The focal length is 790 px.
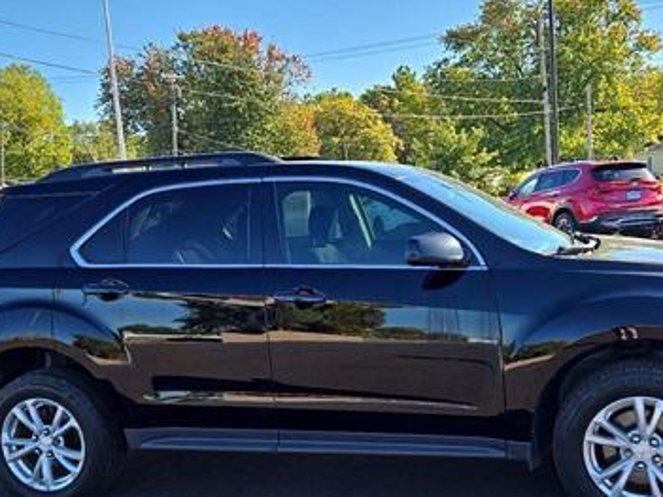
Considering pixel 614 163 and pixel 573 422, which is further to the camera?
pixel 614 163

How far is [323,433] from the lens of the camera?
398cm

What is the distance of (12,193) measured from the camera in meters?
4.85

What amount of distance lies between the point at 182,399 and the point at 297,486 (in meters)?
0.84

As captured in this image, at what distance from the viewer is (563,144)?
49.0 meters

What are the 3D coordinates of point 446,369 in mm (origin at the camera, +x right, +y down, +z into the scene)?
(554, 580, 3721)

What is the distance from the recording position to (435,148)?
42.8m

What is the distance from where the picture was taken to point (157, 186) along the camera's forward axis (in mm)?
4485

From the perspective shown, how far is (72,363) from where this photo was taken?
448cm

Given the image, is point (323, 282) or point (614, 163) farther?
point (614, 163)

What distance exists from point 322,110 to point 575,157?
32020mm

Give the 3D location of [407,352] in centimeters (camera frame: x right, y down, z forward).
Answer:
(37, 50, 378)

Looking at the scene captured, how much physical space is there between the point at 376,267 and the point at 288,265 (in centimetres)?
48

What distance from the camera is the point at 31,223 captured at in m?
4.64

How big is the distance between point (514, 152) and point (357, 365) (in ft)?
159

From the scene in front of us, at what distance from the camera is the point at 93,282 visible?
436cm

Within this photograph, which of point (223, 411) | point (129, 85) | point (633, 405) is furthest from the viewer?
point (129, 85)

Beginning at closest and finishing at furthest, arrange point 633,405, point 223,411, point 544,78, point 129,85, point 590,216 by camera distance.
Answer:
point 633,405 → point 223,411 → point 590,216 → point 544,78 → point 129,85

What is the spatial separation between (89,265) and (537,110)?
158 feet

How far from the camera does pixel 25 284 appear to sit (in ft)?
14.7

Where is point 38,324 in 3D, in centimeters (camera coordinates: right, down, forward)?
(-159, 42, 440)

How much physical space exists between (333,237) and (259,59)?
211ft

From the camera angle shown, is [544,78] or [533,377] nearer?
[533,377]
